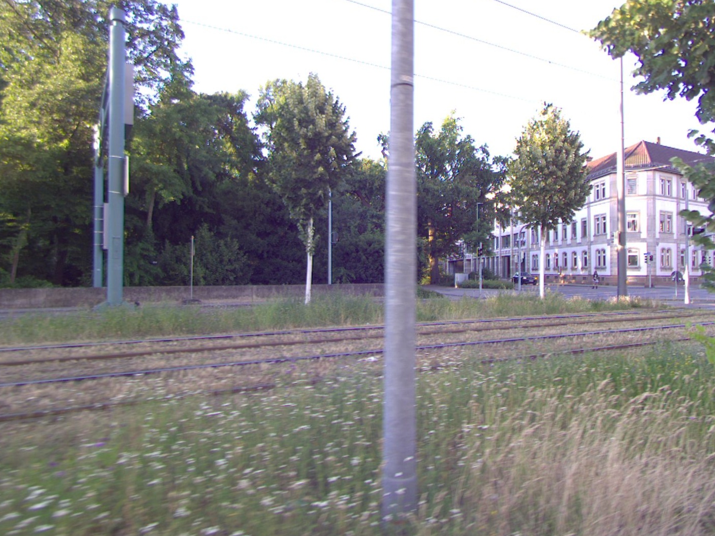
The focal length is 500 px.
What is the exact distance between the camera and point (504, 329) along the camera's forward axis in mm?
10205

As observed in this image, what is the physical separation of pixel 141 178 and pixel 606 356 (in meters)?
26.3

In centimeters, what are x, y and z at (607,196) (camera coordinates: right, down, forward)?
(2759, -761, 5361)

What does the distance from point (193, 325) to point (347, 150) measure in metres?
6.33

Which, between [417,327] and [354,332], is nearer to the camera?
[354,332]

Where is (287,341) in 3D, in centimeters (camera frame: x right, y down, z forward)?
(-122, 123, 878)

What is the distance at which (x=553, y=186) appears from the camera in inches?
730

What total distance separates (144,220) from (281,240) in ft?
22.5

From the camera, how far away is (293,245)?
27236mm

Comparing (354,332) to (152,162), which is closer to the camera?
(354,332)

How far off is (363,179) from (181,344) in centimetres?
4220

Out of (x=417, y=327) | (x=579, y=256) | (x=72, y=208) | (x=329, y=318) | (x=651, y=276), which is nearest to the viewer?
(x=417, y=327)

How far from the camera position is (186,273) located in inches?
956

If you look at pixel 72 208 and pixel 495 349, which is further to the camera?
pixel 72 208

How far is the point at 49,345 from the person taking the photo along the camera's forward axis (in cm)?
826

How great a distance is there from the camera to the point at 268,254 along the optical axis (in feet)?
89.7

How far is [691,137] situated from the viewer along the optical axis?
510cm

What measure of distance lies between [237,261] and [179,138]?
21.3ft

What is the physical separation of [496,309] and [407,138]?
12.8 metres

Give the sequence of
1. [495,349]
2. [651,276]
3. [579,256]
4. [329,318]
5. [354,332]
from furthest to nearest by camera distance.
1. [579,256]
2. [651,276]
3. [329,318]
4. [354,332]
5. [495,349]

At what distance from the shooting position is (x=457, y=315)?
43.1 ft

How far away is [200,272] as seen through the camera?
24.6 meters

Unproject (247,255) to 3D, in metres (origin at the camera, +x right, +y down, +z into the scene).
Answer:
(-5.82, -0.64, 26.74)
